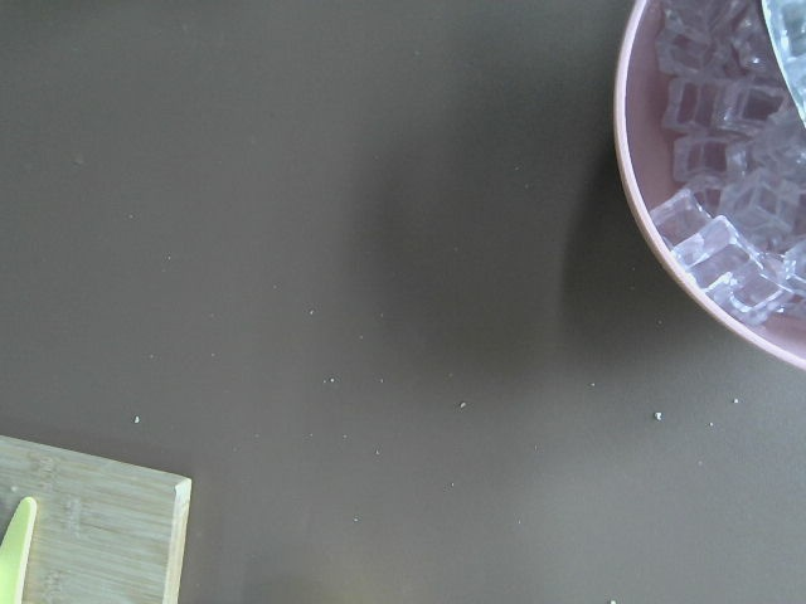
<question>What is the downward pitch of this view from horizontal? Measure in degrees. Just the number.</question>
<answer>80</answer>
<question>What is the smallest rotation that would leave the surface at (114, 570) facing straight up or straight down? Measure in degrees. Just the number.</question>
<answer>1</answer>
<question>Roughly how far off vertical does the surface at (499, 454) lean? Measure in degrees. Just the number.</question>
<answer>90</answer>
